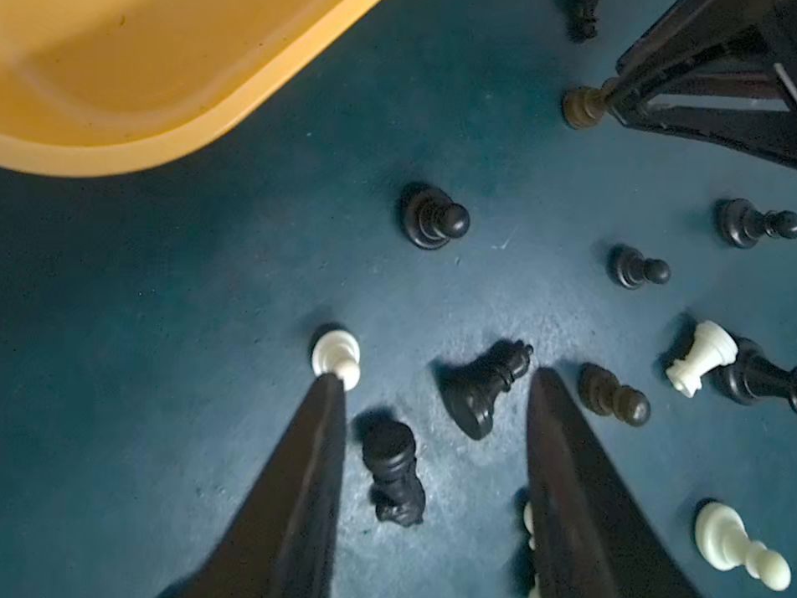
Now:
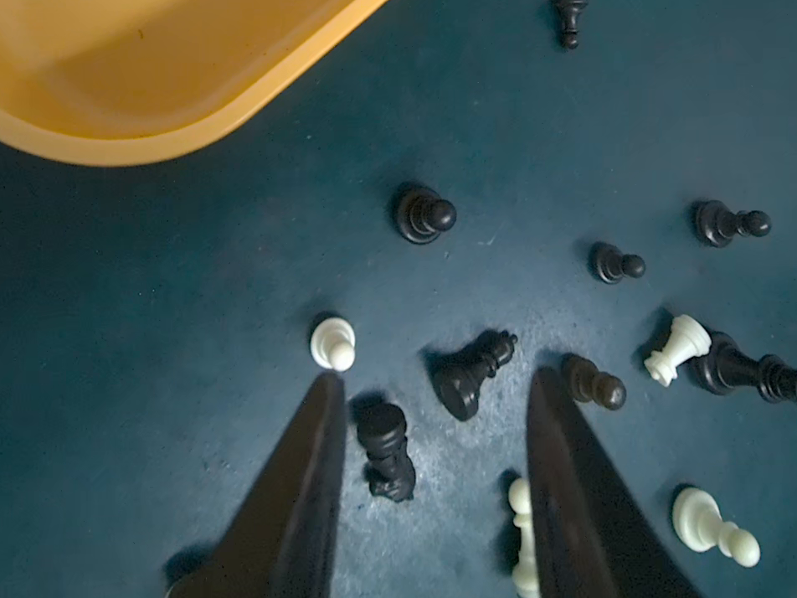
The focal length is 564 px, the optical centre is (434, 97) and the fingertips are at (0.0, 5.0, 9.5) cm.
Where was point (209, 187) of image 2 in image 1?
[201, 190]
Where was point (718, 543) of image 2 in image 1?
[745, 563]
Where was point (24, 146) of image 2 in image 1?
out of view
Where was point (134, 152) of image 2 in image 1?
[114, 159]
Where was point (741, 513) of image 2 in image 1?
[766, 529]
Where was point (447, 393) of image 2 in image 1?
[459, 410]
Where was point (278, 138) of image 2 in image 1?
[275, 136]
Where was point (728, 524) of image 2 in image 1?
[756, 544]
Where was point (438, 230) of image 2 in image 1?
[450, 236]
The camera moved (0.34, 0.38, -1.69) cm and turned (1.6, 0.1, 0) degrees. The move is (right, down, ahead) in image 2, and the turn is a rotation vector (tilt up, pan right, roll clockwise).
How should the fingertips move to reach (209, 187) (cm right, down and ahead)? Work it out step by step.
In image 1: (201, 190)
Lens distortion: small
Corrected for the turn = (201, 190) rotated by (-1.6, -0.1, 0) degrees = (199, 206)
Disparity in y = 206 − 187 = 19 px
Pixels from centre = 206 − 97 = 109 px
Depth = (focal length × move down − pixels from centre × move ahead) / disparity = (564 × 0.38 − 109 × (-1.69)) / 19 = (214.32 − (-184.21)) / 19 = 398.53 / 19 = 21.0 cm
Right of the camera ≈ -8.3 cm
Down from the camera ≈ 3.1 cm
From the fingertips = (right, down, depth) − fingertips = (-8.3, 3.1, 21.0) − (0.0, 5.0, 9.5) = (-8.3, -1.9, 11.5) cm
If I closed now, would that point be between the fingertips? no
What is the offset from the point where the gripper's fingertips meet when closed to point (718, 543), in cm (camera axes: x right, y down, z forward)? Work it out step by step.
In image 1: (745, 563)
Lens distortion: small
Corrected for the turn = (745, 563) rotated by (-1.6, -0.1, 0) degrees = (751, 590)
Disparity in y = 590 − 543 = 47 px
Pixels from centre = 590 − 97 = 493 px
Depth = (focal length × move down − pixels from centre × move ahead) / disparity = (564 × 0.38 − 493 × (-1.69)) / 47 = (214.32 − (-833.17)) / 47 = 1047.49 / 47 = 22.3 cm
Right of the camera ≈ 11.3 cm
Down from the camera ≈ 16.6 cm
From the fingertips = (right, down, depth) − fingertips = (11.3, 16.6, 22.3) − (0.0, 5.0, 9.5) = (11.3, 11.6, 12.8) cm
If I closed now, would that point be between the fingertips? no
